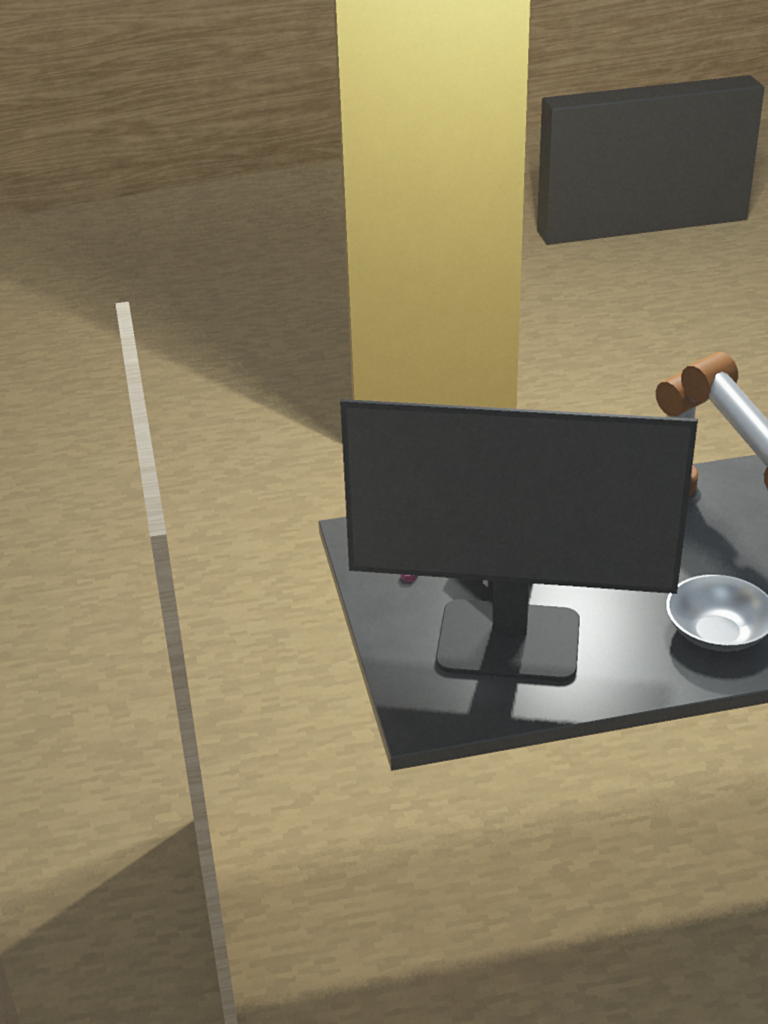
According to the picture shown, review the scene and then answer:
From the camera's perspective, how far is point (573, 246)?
501.1 cm

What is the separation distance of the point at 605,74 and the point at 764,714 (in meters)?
3.460

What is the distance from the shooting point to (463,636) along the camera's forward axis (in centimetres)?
232.8

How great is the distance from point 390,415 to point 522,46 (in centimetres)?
170.1

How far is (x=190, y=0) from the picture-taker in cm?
512.1

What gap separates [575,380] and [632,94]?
1134mm

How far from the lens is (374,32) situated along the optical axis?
337.0 centimetres

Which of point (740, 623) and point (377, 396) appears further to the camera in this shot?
point (377, 396)

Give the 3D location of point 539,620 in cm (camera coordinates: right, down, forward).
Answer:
(25.0, 17.4, 235.4)

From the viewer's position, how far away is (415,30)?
338.8 cm

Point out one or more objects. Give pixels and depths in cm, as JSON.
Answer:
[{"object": "bowl", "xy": [719, 612], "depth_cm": 236.6}]

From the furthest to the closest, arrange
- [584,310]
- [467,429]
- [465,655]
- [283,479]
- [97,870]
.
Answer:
[584,310], [283,479], [97,870], [465,655], [467,429]

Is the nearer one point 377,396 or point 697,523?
point 697,523

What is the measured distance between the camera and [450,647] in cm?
230.8

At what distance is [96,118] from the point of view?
523.8 cm

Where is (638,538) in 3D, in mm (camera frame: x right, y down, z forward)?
(377, 39, 2168)

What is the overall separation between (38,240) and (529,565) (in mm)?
3426

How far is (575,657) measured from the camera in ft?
7.485
